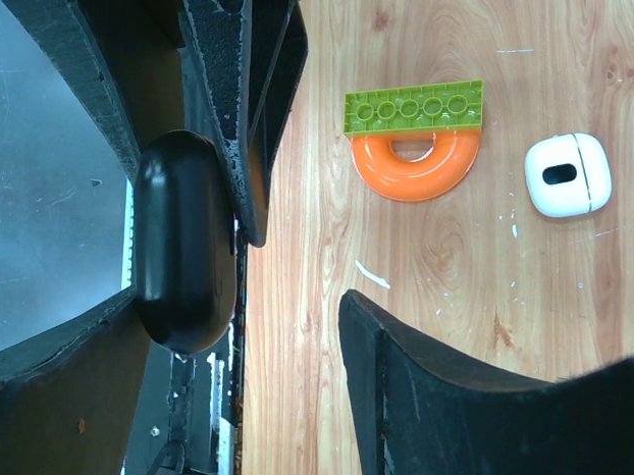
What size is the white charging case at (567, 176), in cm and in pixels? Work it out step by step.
Real size ≈ 5.4 cm
Edge pixels: (557, 135), (577, 214)
Size in the image = √((577 - 557)² + (214 - 135)²) = 81 px
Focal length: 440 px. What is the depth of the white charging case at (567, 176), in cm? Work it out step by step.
Distance from the camera = focal length × real size / size in the image = 440 × 5.4 / 81 = 29.3 cm
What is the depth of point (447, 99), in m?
0.309
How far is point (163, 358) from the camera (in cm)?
42.2
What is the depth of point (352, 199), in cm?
36.1
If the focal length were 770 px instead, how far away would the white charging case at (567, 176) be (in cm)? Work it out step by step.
Distance from the camera = focal length × real size / size in the image = 770 × 5.4 / 81 = 51.3 cm
